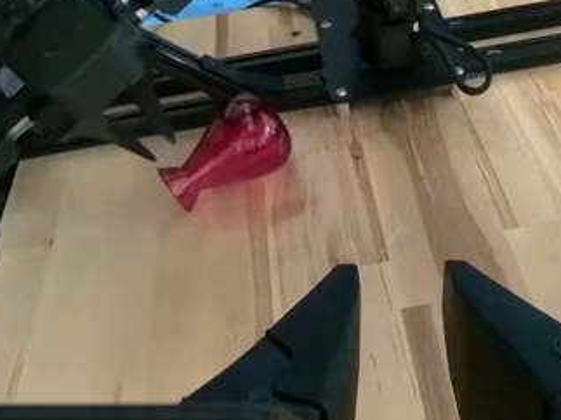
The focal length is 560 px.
Q: The red vase at pixel 242,151 left of the gripper? Yes or no?
A: yes
Q: Suppose you drive the end effector forward by 0.2 meters. Would you still come up short of the red vase at pixel 242,151? Yes or no?
A: yes
